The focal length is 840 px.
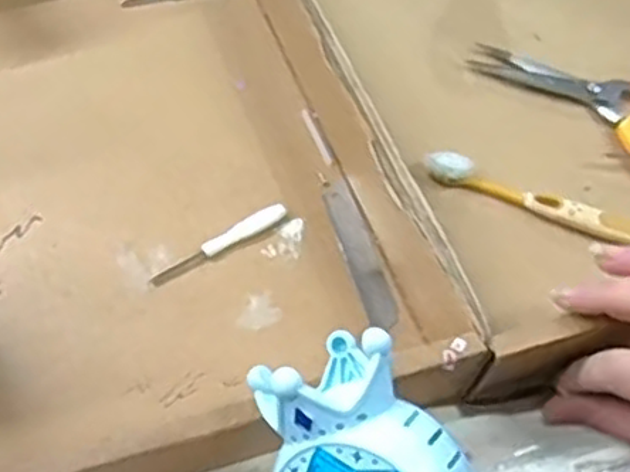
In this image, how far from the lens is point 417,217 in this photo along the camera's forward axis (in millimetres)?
432

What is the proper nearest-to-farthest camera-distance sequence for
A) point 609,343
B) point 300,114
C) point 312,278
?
point 609,343
point 312,278
point 300,114

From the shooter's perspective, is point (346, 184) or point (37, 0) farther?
point (37, 0)

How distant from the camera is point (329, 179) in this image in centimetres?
49.9

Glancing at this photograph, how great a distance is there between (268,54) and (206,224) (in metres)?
0.134

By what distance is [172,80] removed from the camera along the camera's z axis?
0.531 metres

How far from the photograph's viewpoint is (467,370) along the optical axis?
391 millimetres

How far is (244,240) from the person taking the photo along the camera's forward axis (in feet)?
1.545

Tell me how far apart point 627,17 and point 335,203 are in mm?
247

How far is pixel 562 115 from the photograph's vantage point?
1.777 feet

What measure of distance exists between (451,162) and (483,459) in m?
0.171

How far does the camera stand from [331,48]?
0.493 metres

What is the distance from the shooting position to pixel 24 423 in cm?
39.8

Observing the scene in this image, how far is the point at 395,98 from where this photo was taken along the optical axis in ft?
1.767

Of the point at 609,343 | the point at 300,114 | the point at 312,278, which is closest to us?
the point at 609,343

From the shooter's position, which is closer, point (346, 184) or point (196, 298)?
point (196, 298)

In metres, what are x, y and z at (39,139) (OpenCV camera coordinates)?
(-0.166, -0.058, 0.494)

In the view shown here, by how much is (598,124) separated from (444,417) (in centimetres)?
21.2

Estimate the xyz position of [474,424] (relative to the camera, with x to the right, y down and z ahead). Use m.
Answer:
(0.079, 0.096, 0.433)

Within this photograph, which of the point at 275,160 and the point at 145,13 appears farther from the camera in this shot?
the point at 145,13

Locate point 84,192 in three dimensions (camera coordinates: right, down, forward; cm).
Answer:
(-13.4, -2.5, 47.6)

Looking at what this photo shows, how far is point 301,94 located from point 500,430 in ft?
0.763
